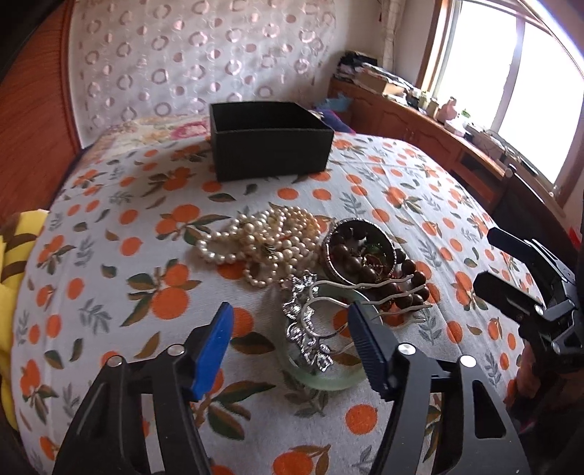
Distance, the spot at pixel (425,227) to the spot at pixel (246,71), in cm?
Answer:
205
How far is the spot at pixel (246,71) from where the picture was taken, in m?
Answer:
1.49
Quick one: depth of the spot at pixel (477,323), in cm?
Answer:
15
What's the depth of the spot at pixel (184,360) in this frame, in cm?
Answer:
7
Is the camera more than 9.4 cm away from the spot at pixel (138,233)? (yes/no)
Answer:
yes
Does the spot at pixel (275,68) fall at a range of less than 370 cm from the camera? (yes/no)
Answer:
yes
